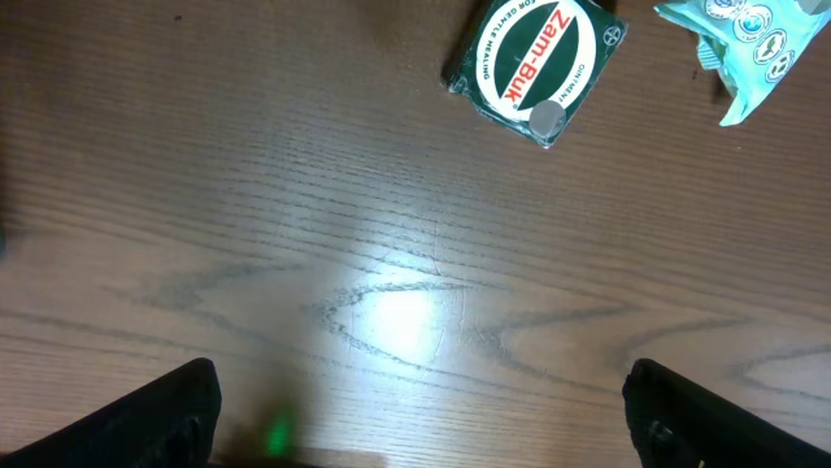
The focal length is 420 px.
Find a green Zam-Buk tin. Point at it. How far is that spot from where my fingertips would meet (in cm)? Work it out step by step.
Where the fingertips would meet: at (414, 384), depth ≈ 9.5 cm
Green Zam-Buk tin: at (540, 46), depth ≈ 18.7 cm
Ahead = object depth - fingertip depth = 18.7 - 9.5 = 9.2 cm
Right of the fingertips ≈ 5.5 cm
Down from the fingertips ≈ -11.8 cm
Distance = sqrt(ahead^2 + right^2 + down^2) = sqrt(9.2^2 + 5.5^2 + (-11.8)^2) = 15.9 cm
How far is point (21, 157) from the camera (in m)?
0.228
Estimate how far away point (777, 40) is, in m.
0.177
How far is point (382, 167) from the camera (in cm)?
23.6
